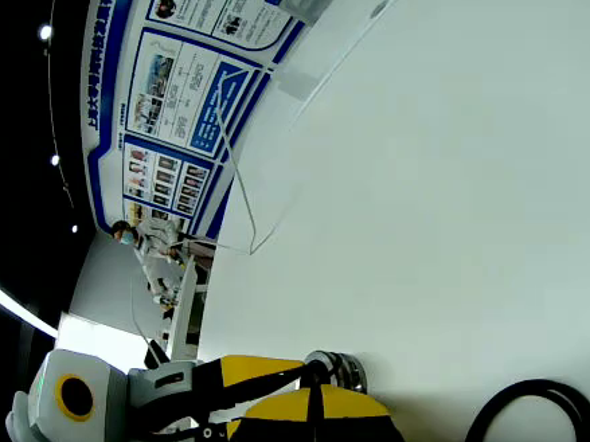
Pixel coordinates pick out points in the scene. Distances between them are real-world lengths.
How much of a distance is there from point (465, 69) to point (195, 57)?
2361 millimetres

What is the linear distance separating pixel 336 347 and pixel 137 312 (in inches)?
168.66

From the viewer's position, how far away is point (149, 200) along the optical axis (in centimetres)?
332.0

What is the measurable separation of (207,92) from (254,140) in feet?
5.702

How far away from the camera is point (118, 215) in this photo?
11.629 feet

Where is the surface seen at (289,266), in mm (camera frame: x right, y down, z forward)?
(-5, 42, 261)

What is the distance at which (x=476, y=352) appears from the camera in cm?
7.7

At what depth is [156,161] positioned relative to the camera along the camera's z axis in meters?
2.823

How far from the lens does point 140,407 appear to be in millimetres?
116

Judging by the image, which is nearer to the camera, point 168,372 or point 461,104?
point 461,104

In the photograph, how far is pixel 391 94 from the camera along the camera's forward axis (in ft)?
0.648

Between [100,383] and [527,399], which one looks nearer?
[527,399]

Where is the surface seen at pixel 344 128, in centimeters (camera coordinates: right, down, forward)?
(4.6, -8.9, 25.6)

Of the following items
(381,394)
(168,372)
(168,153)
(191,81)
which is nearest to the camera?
(381,394)

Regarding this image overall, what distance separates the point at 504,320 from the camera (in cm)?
7.2

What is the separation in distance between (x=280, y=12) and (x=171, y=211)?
8.982 feet

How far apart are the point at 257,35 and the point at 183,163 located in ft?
5.202

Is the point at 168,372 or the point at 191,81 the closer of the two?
the point at 168,372

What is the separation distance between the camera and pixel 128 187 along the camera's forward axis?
3.118 meters

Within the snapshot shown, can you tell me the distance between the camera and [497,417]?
57 mm

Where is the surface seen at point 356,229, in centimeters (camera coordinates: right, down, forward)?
(4.0, 0.5, 18.0)

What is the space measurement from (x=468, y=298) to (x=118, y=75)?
283.8 centimetres

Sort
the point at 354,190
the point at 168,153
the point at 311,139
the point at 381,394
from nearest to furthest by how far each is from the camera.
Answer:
the point at 381,394
the point at 354,190
the point at 311,139
the point at 168,153
